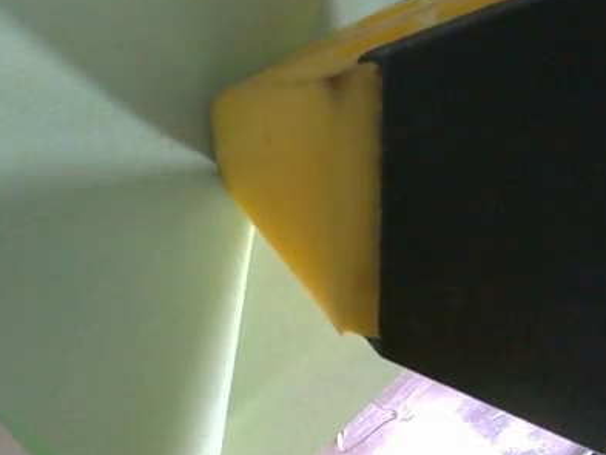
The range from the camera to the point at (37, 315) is 8.7 centimeters.
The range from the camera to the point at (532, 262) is 6.1 centimeters.
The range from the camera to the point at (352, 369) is 13.0 centimeters.
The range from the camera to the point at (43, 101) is 8.1 centimeters.
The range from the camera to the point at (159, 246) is 9.5 centimeters.
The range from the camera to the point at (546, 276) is 6.2 centimeters.
